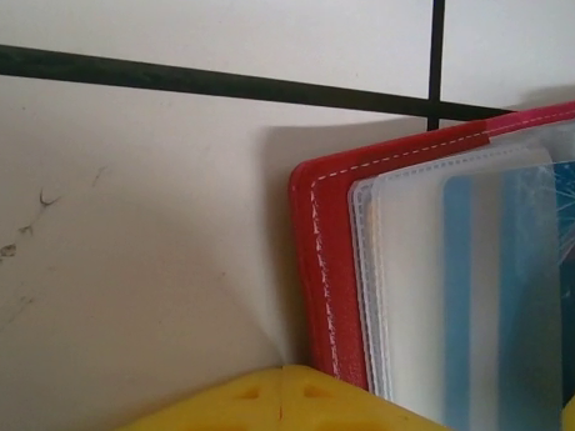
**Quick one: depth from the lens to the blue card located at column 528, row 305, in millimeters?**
114

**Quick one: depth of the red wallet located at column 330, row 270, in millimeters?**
87

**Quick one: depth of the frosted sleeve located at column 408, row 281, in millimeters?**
95

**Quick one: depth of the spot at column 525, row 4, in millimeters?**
126

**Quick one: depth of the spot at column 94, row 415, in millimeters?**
75

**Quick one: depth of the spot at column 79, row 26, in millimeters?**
68

